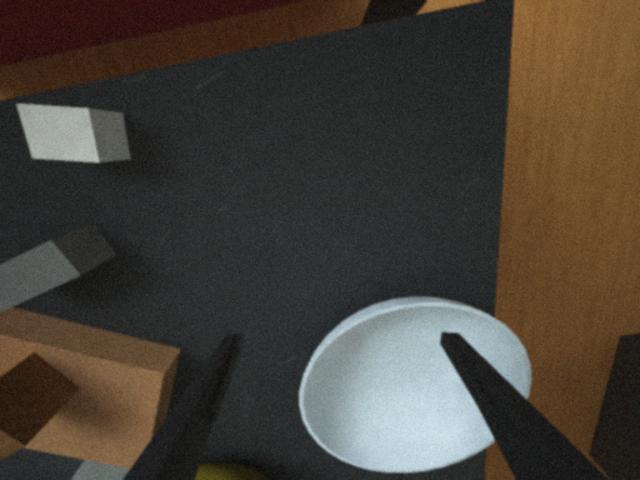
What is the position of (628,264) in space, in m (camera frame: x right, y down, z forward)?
(1.147, 0.091, 1.012)

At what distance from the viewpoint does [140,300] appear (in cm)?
23.5

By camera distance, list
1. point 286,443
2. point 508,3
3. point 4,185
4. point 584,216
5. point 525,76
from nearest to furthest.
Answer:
point 508,3 < point 4,185 < point 286,443 < point 525,76 < point 584,216

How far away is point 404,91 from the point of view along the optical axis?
0.181m

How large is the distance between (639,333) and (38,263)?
1.817 m

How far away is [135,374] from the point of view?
0.741 ft

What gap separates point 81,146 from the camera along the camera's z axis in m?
0.163

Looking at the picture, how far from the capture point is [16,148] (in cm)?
19.1

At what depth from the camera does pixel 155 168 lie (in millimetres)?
197

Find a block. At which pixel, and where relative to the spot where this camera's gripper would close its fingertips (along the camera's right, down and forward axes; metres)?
[74, 133], offset (-0.155, -0.108, 0.037)

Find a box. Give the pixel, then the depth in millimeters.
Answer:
(105, 383), 229 millimeters

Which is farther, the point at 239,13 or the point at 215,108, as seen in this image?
the point at 239,13

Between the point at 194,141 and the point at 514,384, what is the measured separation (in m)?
0.309

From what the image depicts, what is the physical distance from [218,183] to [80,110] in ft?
0.273

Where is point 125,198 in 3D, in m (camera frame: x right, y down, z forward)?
(-0.146, -0.031, 0.204)

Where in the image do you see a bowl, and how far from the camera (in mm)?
(404, 385), 268 mm

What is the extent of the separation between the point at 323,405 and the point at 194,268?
0.542 feet

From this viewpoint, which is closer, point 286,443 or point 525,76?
point 286,443

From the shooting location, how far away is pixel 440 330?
24.4 centimetres

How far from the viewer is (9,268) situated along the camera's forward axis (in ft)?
0.604
